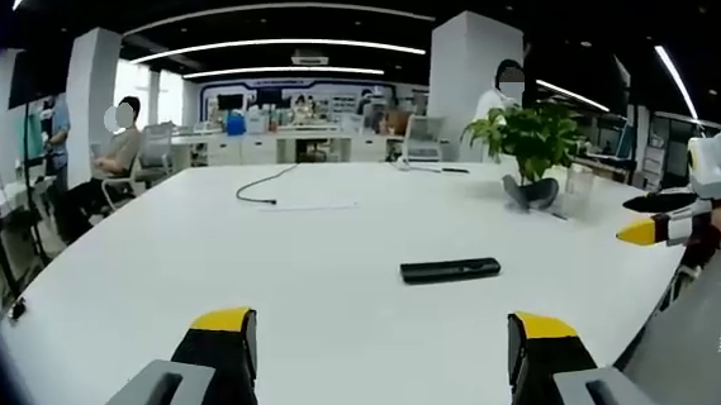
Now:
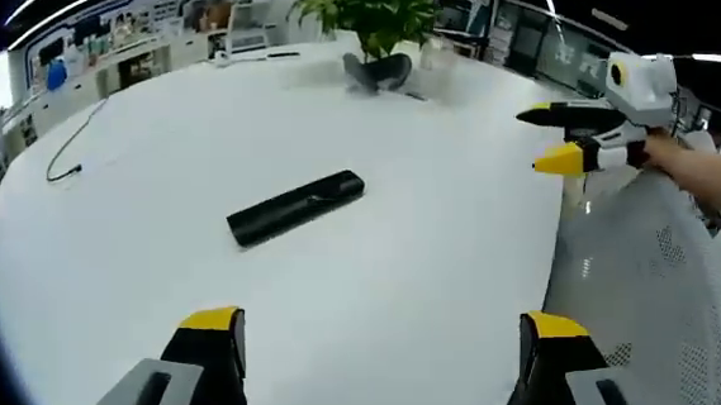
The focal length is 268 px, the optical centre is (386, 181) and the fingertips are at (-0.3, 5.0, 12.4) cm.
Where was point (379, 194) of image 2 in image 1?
[512, 276]
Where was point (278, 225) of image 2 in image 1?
[436, 278]
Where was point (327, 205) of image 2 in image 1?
[472, 275]
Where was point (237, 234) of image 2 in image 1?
[406, 275]
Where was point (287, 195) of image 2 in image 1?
[446, 262]
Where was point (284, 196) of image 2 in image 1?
[444, 263]
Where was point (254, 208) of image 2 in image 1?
[421, 264]
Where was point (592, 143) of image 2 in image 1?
[664, 217]
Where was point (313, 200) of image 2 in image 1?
[463, 270]
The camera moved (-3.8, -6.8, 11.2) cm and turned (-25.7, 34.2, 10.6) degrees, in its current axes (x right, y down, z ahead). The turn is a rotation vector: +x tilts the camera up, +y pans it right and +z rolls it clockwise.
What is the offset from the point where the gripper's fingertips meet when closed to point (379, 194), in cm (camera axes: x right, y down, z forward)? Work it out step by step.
In image 1: (512, 276)
Lens distortion: too large to triangulate
Estimated depth ≈ 31.2 cm
Right of the camera = (x - centre x) × depth / focal length = (379 - 386) × 31.2 / 268 = -0.8 cm
Down from the camera = (y - centre y) × depth / focal length = (194 - 181) × 31.2 / 268 = 1.5 cm
Offset = (right, down, depth) - fingertips = (-0.8, 1.5, 31.2) - (-0.3, 5.0, 12.4) = (-0.5, -3.5, 18.8) cm
Is that point where the fingertips would close? no
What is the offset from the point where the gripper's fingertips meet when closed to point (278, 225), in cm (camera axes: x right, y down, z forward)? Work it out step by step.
In image 1: (436, 278)
Lens distortion: small
Without the rotation = (436, 278) rotated by (25.7, -34.2, -10.6) degrees = (275, 158)
Disparity in y = 158 - 225 = -67 px
Pixels from centre = 158 - 181 = -23 px
Depth = (focal length × move down - pixels from centre × move ahead) / disparity = (268 × (-6.8) - (-23) × 11.2) / (-67) = (-1822.4 - (-257.6)) / (-67) = -1564.8 / (-67) = 23.4 cm
Right of the camera ≈ -10.1 cm
Down from the camera ≈ 4.2 cm
Offset = (right, down, depth) - fingertips = (-10.1, 4.2, 23.4) - (-0.3, 5.0, 12.4) = (-9.8, -0.8, 11.0) cm
Is that point where the fingertips would close? no
